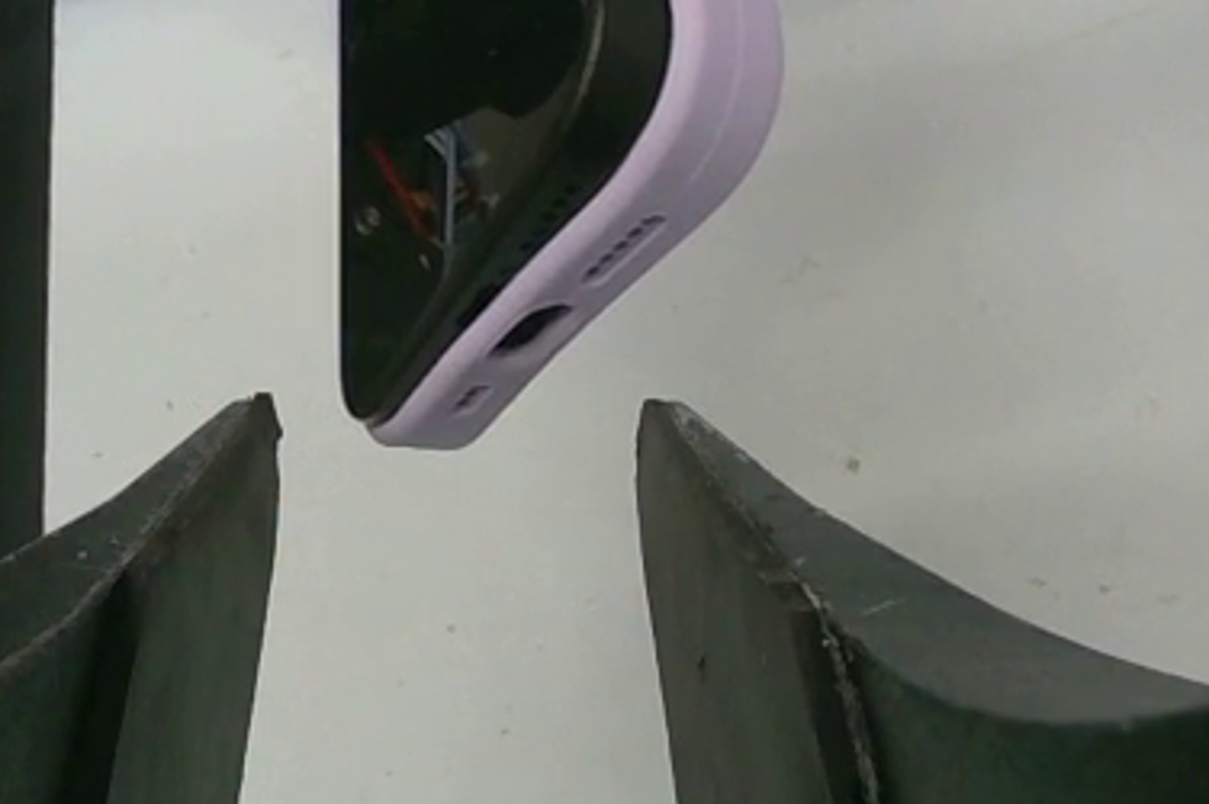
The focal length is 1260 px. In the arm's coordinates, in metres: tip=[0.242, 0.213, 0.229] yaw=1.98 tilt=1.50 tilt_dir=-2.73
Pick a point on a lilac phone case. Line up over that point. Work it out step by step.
Lilac phone case: pixel (696, 149)
Spot straight below the gripper: (454, 425)
Offset right in the picture ≈ 0.028 m
Offset up in the picture ≈ 0.000 m
Picture right, in the arm's axes = (cos(yaw), sin(yaw)) = (cos(1.98), sin(1.98)) = (-0.398, 0.917)
Picture up, in the arm's axes = (-sin(yaw), cos(yaw)) = (-0.917, -0.398)
Move = offset right × picture right + offset up × picture up = 0.028 × (-0.398, 0.917) + 0.000 × (-0.917, -0.398) = (-0.011, 0.026) m
Goal = tip + move = (0.242, 0.213) + (-0.011, 0.026) = (0.231, 0.239) m
Length of the move = √((-0.011)² + 0.026²) = 0.028 m
Lined up before the move (within 0.02 m)? 0.028 ≥ 0.02, so no
